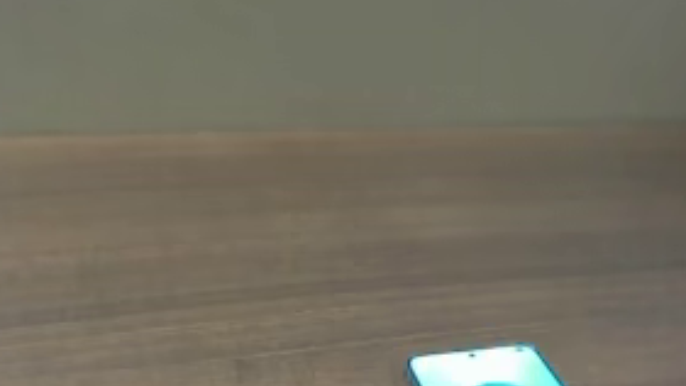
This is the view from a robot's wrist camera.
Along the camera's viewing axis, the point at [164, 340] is 15.4 in out.
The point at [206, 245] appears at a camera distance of 18.7 in.
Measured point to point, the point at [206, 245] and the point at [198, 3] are 7.9 in apart.
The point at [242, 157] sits 23.2 in from the camera.
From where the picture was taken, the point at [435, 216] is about 21.2 in away.
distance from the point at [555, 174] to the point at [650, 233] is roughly 3.7 in
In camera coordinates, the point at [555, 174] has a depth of 24.3 in.
